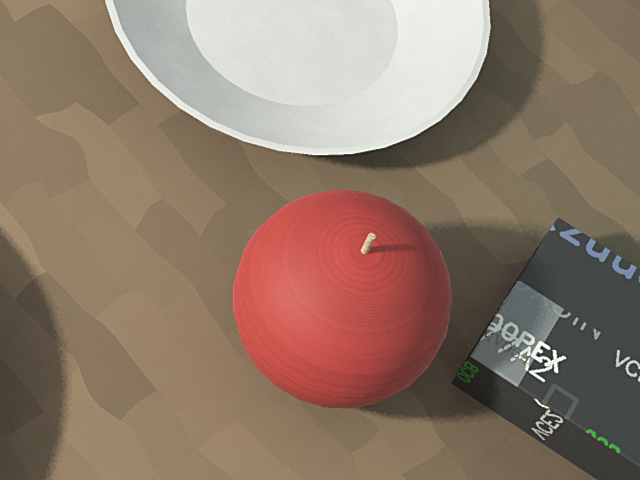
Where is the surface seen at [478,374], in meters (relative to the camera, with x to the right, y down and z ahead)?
(0.058, 0.049, 0.493)

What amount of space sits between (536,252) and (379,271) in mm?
94

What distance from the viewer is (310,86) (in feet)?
1.834

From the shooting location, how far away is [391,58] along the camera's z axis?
0.575m

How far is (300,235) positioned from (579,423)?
0.124m

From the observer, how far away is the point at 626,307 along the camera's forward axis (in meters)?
0.510

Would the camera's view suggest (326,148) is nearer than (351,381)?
No

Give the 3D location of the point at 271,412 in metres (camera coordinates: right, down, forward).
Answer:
(-0.018, 0.063, 0.490)

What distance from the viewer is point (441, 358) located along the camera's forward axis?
20.25 inches

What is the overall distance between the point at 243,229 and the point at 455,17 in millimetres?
137

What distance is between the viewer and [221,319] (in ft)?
1.653

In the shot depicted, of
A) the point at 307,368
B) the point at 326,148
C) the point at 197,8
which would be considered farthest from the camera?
the point at 197,8

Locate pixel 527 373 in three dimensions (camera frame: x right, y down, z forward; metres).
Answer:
(0.075, 0.048, 0.488)

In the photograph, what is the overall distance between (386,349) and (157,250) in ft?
0.369

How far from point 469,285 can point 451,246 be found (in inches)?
0.72

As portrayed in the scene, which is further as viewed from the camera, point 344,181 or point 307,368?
point 344,181

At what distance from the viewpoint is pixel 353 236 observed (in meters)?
0.449

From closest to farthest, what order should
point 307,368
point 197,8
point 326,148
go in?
1. point 307,368
2. point 326,148
3. point 197,8

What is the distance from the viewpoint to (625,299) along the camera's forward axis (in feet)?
1.678

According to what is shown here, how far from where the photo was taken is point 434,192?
55.1cm

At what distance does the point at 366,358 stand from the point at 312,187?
115mm

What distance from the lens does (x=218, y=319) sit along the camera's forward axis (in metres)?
0.504
